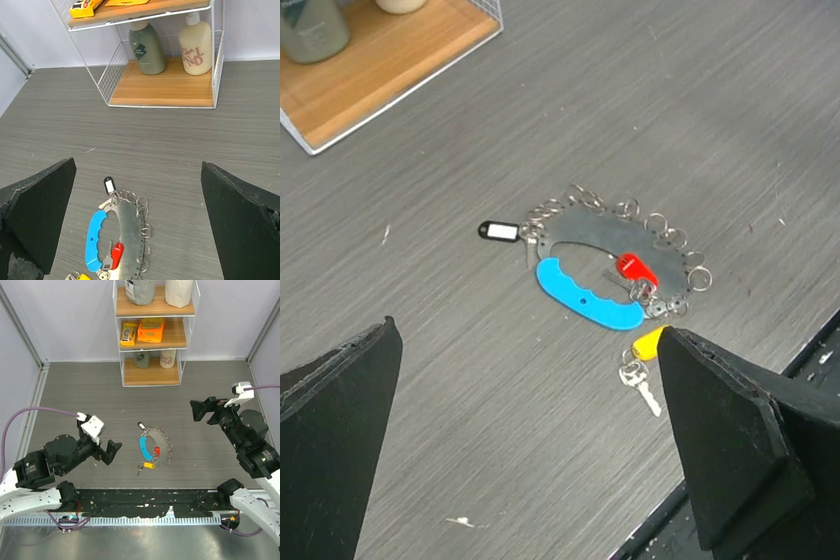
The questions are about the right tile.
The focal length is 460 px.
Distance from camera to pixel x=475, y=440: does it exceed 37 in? no
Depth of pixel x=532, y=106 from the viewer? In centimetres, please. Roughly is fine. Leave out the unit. 55
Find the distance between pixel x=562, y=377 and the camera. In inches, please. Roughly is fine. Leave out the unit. 16
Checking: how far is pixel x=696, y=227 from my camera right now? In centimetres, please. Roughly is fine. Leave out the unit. 48
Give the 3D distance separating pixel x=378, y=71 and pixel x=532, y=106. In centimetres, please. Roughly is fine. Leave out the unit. 20
